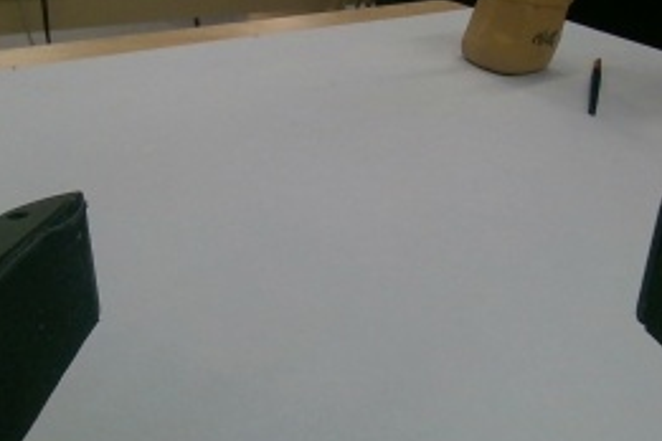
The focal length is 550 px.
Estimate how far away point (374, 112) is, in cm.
37.3
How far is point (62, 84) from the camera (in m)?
0.358
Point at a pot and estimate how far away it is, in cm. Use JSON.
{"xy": [521, 21], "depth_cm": 44.3}
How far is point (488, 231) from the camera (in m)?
0.268
